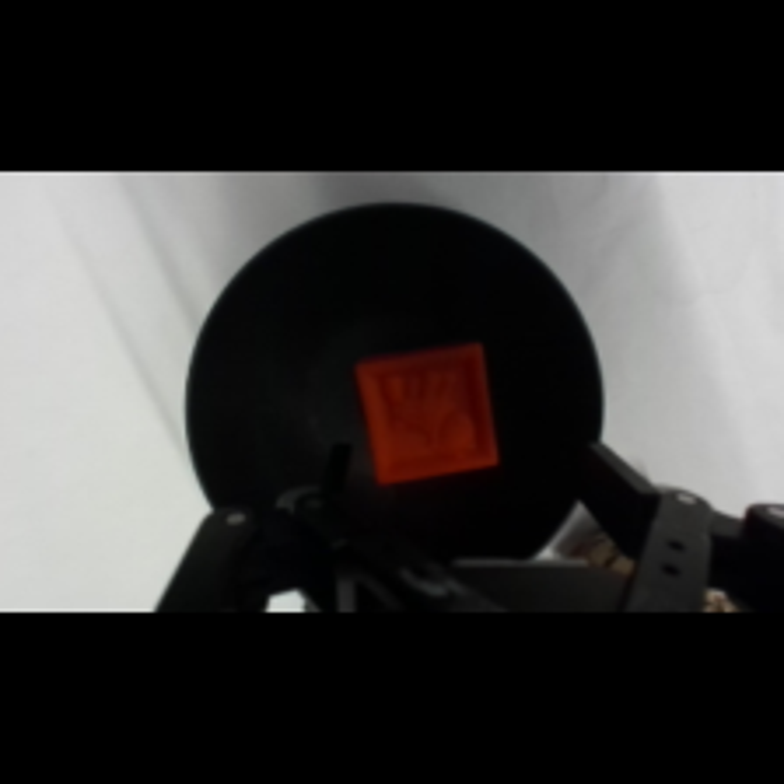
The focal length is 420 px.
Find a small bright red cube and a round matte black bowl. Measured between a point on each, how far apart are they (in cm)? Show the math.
Small bright red cube: at (428, 414), depth ≈ 19.1 cm
Round matte black bowl: at (264, 351), depth ≈ 21.1 cm
Offset across the image ≈ 8.6 cm
Depth offset = 21.1 - 19.1 = 2.0 cm
Total distance = √(offset across the image² + depth offset²) = √(8.6² + 2.0²) = 8.8 cm
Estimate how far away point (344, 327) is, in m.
0.229
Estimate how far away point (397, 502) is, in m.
0.241
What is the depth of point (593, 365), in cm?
17.0
